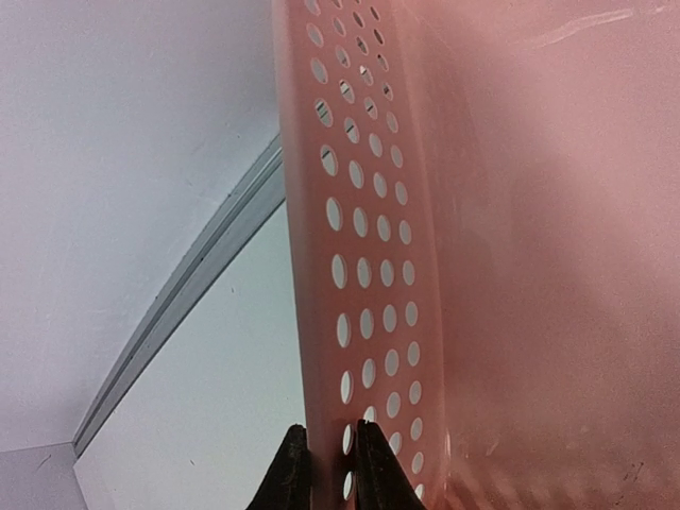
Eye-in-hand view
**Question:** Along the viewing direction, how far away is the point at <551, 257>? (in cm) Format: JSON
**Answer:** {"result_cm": 11.7}

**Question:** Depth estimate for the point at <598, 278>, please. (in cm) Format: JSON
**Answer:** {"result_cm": 10.7}

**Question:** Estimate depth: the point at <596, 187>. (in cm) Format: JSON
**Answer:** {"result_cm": 10.7}

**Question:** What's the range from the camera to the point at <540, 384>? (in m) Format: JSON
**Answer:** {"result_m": 0.118}

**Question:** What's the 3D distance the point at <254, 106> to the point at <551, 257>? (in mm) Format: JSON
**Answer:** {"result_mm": 182}

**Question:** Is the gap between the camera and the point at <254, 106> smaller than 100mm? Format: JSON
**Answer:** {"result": false}

